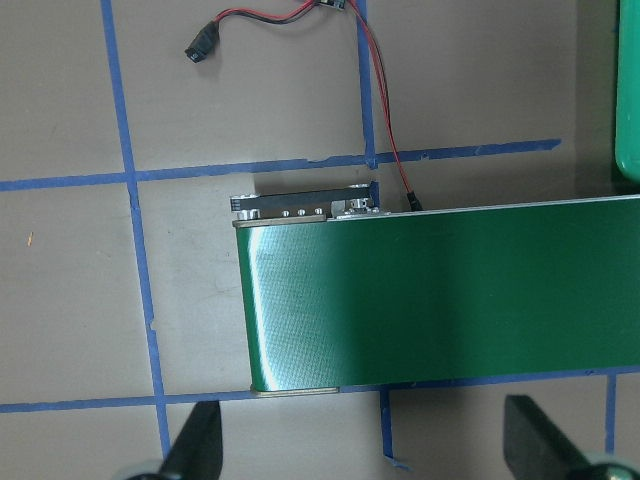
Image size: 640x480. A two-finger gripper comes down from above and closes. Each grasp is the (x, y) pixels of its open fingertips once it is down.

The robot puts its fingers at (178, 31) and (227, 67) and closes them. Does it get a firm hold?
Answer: Yes

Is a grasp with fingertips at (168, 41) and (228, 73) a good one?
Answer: Yes

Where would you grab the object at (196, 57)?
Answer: [[190, 32], [223, 54]]

